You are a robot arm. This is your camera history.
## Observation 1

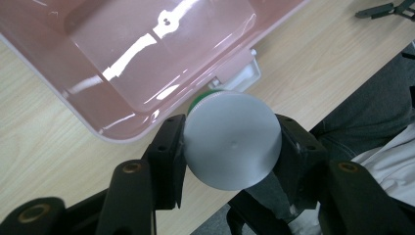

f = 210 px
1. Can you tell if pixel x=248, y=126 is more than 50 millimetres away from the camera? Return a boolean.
True
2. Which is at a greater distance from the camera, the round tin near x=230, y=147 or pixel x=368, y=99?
pixel x=368, y=99
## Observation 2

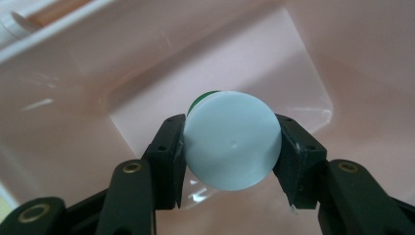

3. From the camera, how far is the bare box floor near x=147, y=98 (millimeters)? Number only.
205
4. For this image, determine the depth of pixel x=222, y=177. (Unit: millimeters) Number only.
87
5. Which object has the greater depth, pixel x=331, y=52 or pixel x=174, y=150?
pixel x=331, y=52
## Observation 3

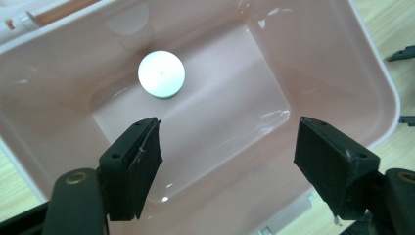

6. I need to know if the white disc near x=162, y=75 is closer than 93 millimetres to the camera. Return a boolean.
False
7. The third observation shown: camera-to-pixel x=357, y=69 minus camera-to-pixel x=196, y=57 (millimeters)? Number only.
-74
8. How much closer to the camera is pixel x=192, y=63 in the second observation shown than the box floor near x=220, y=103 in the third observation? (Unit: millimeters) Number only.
44
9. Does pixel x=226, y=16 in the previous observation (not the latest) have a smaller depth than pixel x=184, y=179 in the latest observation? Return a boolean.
True
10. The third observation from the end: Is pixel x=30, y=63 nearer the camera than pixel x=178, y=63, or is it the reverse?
pixel x=30, y=63
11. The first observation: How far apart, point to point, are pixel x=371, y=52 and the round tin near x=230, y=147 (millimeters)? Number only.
361
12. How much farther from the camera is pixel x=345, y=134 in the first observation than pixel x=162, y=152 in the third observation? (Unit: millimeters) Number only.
200
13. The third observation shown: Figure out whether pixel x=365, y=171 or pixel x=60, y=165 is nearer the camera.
pixel x=365, y=171
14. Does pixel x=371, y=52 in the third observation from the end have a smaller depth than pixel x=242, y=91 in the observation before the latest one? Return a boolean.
False
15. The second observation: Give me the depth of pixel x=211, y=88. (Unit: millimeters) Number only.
210
